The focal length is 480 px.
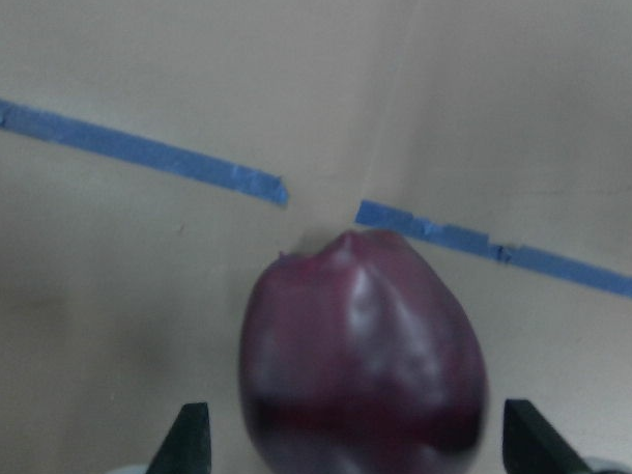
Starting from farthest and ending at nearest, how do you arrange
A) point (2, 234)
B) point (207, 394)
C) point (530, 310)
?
point (530, 310) → point (207, 394) → point (2, 234)

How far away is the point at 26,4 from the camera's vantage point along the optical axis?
16.3 cm

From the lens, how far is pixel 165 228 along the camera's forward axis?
7.15 inches

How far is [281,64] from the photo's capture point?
181 mm

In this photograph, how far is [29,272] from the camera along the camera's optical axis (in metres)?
0.18

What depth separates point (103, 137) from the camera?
0.17 meters

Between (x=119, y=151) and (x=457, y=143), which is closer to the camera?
(x=119, y=151)

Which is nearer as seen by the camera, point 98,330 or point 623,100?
point 98,330

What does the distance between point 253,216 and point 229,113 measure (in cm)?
3.9

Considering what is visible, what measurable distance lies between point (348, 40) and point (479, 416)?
155 mm

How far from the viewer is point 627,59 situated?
0.673 ft

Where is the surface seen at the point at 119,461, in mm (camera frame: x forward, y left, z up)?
(191, 78, -89)

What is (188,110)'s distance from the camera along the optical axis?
0.581ft

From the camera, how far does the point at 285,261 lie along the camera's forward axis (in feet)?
0.61

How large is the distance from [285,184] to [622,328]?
0.17 metres

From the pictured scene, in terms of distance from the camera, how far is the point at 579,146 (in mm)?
207

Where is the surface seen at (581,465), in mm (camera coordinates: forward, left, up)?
(110, -61, -53)

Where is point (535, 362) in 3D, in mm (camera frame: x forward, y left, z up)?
(218, -100, -57)

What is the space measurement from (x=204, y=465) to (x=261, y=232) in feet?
0.28

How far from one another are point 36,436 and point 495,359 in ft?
0.63

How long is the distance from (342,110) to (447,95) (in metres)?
0.04

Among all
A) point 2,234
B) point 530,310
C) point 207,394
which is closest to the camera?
point 2,234

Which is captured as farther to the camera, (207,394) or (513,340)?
(513,340)
